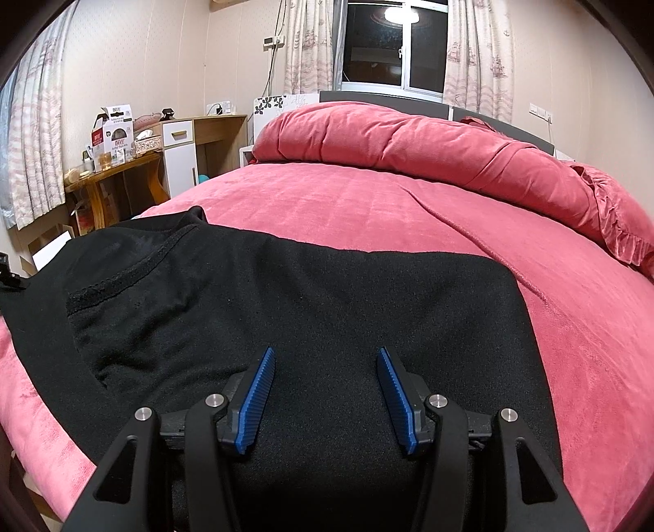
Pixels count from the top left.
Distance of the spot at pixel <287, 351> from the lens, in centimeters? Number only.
11.9
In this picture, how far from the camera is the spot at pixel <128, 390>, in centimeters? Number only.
9.1
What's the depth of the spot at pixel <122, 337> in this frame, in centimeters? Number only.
11.0
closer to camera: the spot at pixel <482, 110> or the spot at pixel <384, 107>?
spot at pixel <384, 107>
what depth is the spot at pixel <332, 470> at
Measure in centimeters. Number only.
6.9
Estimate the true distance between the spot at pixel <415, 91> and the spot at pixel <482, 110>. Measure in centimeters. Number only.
55.1
